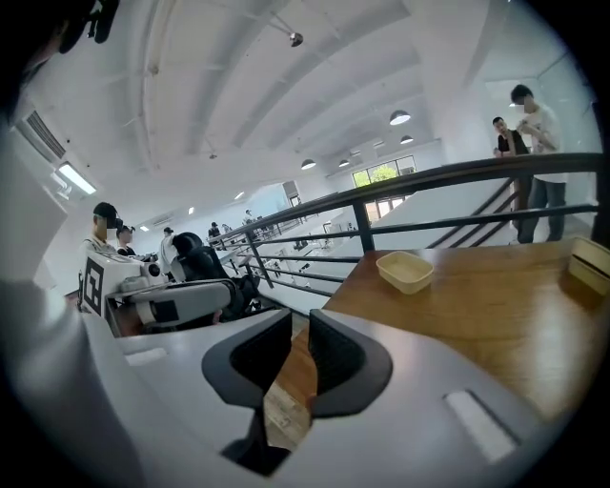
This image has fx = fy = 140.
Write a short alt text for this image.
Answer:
Wrist-camera view of a gripper near a wooden tabletop in a bright white indoor space.
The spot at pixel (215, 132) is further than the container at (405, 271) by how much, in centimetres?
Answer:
231 centimeters
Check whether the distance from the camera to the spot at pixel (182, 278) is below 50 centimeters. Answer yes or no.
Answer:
No
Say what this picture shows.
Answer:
A fisheye view over a gripper's dark jaws shows a wooden table with a pale yellow container, beside a railing in a large white room with several people.
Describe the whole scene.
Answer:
The camera looks out over a gripper with two dark jaws towards a brown wooden tabletop holding a pale yellow container, with part of another at the right edge. A dark railing runs behind the table, and white and black robotic-looking equipment stands on the left. People are standing on both sides of the bright white room, which has lamps hanging from its ceiling.
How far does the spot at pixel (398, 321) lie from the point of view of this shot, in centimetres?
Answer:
26 centimeters
